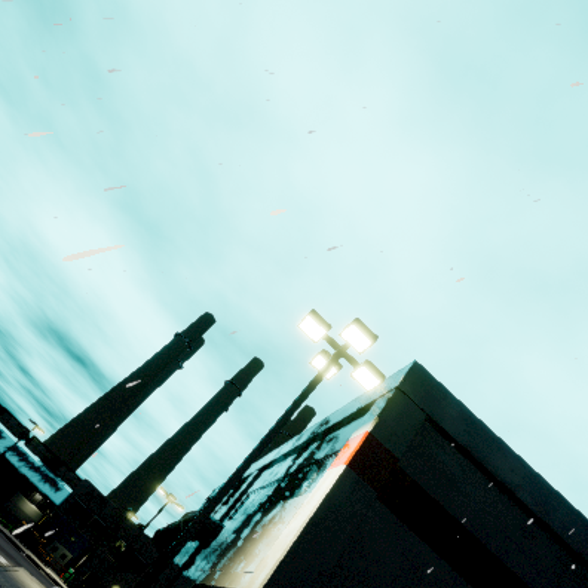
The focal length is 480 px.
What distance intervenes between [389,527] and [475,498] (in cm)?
254

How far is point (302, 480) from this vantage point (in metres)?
13.5

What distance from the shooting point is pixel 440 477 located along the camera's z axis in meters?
10.7

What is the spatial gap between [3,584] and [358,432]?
21154mm

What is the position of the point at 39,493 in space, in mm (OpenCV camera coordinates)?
(-36294, 29026, 64872)

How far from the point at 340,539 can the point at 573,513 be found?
21.4 ft

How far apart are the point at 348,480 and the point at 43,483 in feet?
221

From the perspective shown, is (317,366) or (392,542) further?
(317,366)

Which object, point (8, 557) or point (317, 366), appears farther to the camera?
point (8, 557)

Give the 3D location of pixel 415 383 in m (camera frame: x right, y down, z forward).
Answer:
(3.02, 2.30, 11.49)

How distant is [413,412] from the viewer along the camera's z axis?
36.5ft

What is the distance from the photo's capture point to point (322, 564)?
861cm

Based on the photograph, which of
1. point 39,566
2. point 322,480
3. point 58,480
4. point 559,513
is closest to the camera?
point 322,480

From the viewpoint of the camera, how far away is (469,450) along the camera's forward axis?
11.1 metres

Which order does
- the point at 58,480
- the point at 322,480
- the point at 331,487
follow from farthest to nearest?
1. the point at 58,480
2. the point at 322,480
3. the point at 331,487

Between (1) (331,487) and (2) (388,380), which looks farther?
(2) (388,380)

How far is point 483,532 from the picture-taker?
10420mm

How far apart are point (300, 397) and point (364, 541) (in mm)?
3307

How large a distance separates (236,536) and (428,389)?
7.75m

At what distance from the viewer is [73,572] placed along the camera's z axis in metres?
49.5

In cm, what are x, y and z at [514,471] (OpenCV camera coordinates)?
(549, 445, 1127)

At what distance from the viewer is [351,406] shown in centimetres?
1400

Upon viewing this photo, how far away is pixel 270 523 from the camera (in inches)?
468
